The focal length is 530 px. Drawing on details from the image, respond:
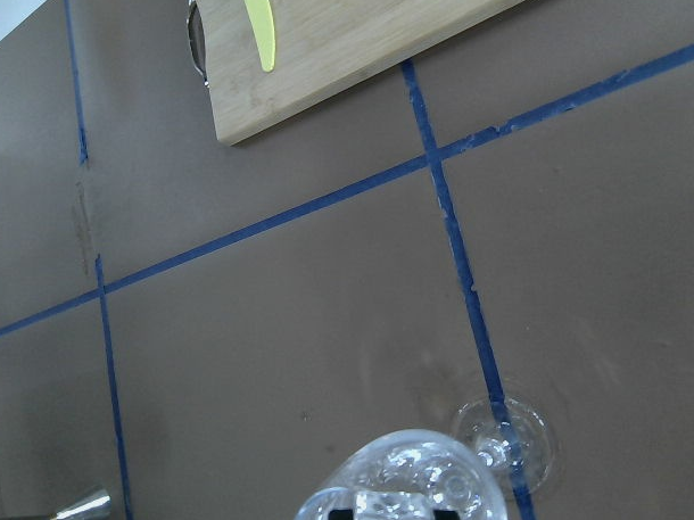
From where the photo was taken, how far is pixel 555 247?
0.350 m

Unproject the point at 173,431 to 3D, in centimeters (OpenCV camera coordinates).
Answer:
(-16.9, 16.8, 51.6)

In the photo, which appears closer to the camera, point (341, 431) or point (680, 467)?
point (680, 467)

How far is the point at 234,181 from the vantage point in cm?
49.7

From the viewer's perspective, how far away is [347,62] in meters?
0.423

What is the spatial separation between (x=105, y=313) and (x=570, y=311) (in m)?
0.475

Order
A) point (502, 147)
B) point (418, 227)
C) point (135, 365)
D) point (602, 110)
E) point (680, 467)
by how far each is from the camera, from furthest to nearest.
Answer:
point (135, 365) > point (418, 227) > point (502, 147) > point (602, 110) > point (680, 467)

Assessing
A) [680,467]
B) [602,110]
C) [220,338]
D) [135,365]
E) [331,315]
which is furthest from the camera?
[135,365]

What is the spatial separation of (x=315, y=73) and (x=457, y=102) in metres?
0.124

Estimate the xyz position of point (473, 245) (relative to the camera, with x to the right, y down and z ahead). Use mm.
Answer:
(91, -11, 378)

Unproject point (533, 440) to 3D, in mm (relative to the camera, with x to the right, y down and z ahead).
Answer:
(123, 120, 349)

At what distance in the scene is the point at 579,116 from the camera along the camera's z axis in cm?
34.7

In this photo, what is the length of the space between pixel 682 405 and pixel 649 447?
3.2cm

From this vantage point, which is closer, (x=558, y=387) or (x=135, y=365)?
(x=558, y=387)

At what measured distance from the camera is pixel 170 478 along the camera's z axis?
51.4 centimetres

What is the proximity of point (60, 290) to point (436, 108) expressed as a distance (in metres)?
0.488

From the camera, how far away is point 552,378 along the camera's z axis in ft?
1.134

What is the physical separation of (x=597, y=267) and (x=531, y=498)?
0.518 ft

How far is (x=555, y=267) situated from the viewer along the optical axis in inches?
13.75

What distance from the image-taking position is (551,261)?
0.351m

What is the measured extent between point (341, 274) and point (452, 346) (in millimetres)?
108

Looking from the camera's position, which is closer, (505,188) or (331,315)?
(505,188)

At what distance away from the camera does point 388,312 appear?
0.409 metres
